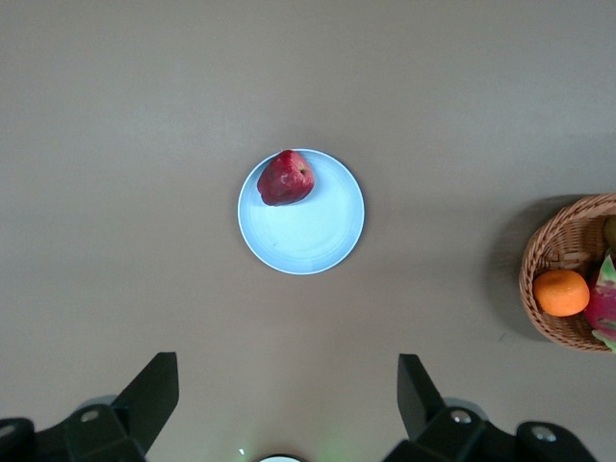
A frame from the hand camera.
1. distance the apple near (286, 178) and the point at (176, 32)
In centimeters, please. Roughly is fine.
They're about 29 cm apart.
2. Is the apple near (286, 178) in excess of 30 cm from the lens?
yes
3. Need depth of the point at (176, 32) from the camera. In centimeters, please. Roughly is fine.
Depth: 56 cm.
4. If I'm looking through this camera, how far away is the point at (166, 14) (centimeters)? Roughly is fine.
I'd estimate 56 cm.
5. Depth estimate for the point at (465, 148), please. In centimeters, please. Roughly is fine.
Close to 58 cm.
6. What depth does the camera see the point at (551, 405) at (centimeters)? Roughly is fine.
I'd estimate 65 cm.
